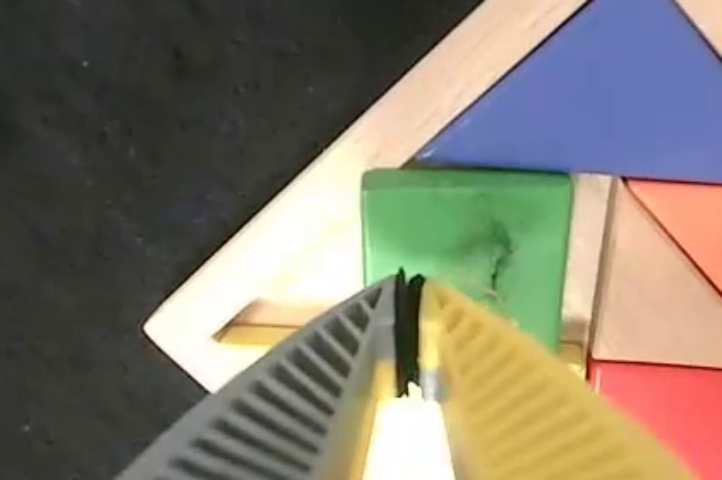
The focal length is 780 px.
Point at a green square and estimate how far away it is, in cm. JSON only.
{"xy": [469, 246], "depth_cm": 14.0}
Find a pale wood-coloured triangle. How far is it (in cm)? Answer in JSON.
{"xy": [662, 304], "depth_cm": 14.4}
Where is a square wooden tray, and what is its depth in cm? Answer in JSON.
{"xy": [307, 240], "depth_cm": 14.3}
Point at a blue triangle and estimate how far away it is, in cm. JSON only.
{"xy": [628, 96], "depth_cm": 13.2}
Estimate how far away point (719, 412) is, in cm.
15.0
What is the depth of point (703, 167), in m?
0.135
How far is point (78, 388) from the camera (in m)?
0.159
